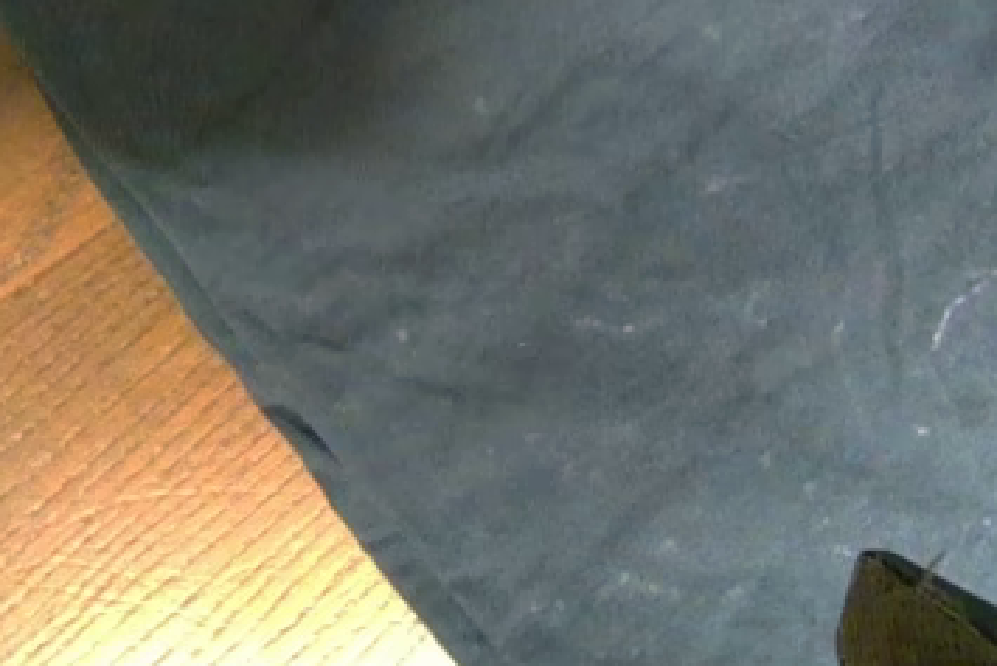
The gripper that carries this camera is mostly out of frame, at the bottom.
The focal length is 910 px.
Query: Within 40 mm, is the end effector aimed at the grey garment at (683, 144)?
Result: No.
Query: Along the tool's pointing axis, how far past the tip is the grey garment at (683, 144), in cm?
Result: 13.5 cm.
